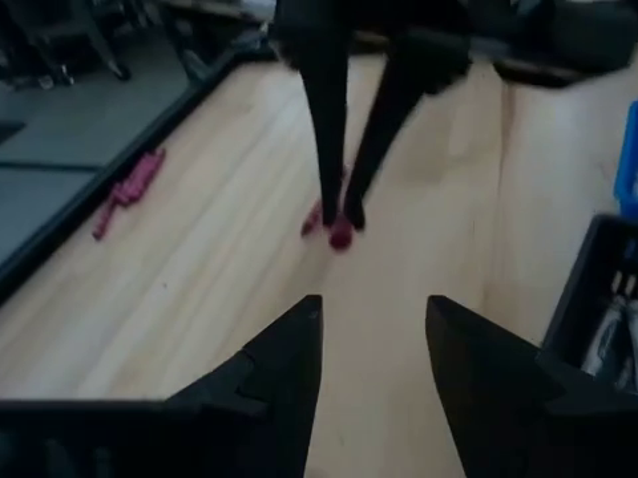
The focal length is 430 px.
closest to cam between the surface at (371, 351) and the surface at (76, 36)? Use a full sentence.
Comparing the surface at (371, 351) with the surface at (76, 36), the nearer to the camera is the surface at (371, 351).
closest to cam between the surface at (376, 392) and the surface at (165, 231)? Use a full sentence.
Comparing the surface at (376, 392) with the surface at (165, 231), the nearer to the camera is the surface at (376, 392).
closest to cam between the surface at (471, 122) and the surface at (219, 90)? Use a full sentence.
Comparing the surface at (471, 122) with the surface at (219, 90), the nearer to the camera is the surface at (471, 122).
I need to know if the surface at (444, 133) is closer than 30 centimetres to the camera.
No.
